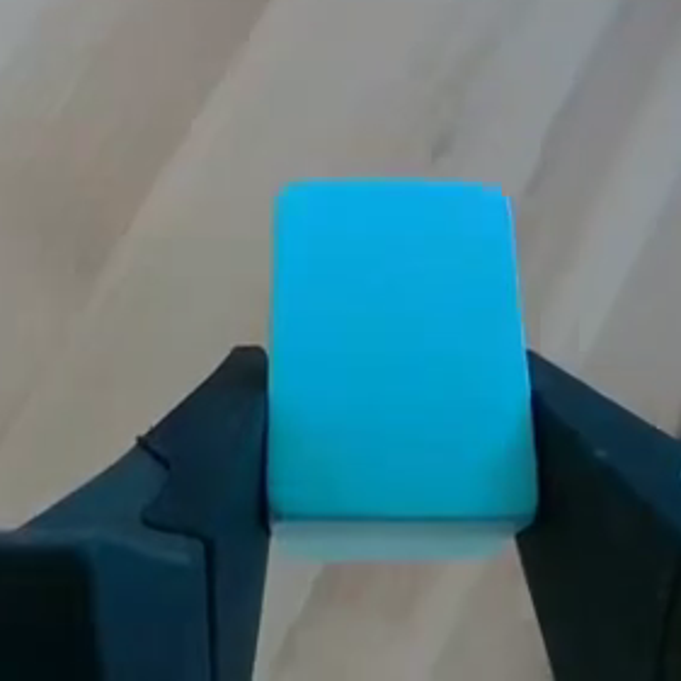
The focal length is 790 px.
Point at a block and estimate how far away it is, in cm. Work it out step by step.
Location: (401, 425)
Edges: (270, 369), (527, 369)
Size in pixels = 527 − 270 = 257 px
True size ≈ 3.0 cm
Depth = focal length × true size ÷ size in pixels = 790 × 3.0 ÷ 257 = 9.2 cm
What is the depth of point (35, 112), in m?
0.200
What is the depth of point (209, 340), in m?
0.213
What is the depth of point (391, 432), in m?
0.089
